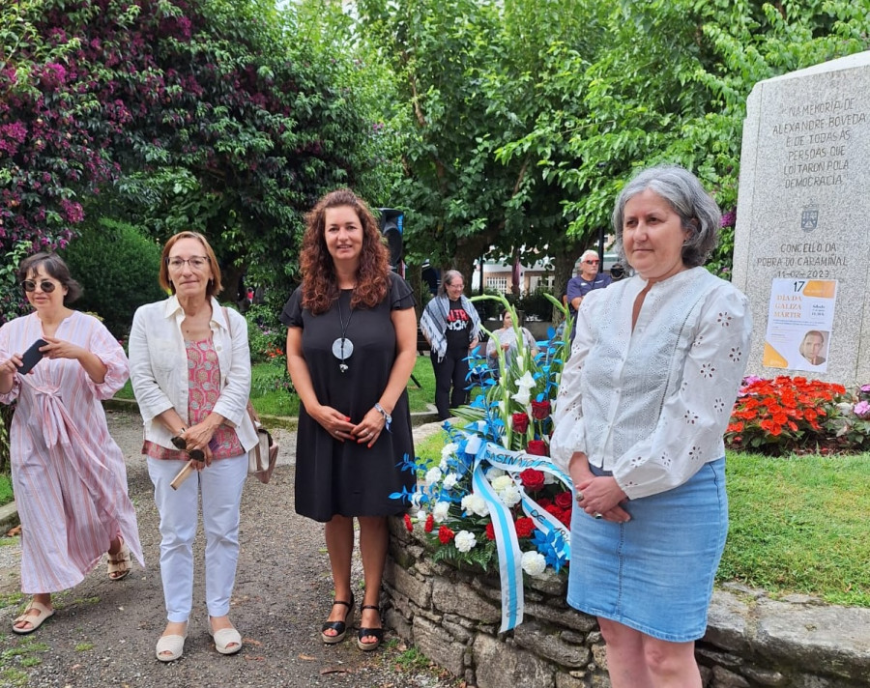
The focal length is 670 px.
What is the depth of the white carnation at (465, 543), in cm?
268.4
